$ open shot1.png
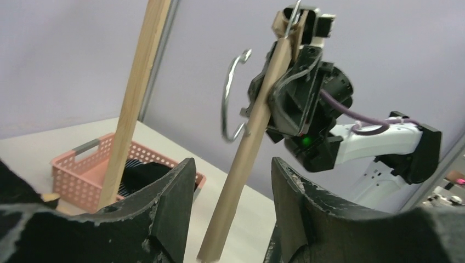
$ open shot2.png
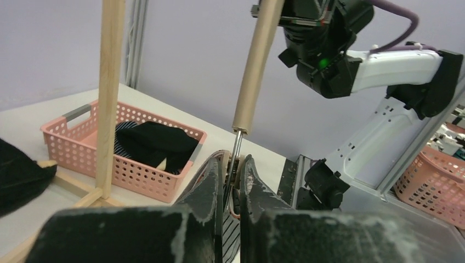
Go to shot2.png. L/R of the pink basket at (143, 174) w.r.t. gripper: left
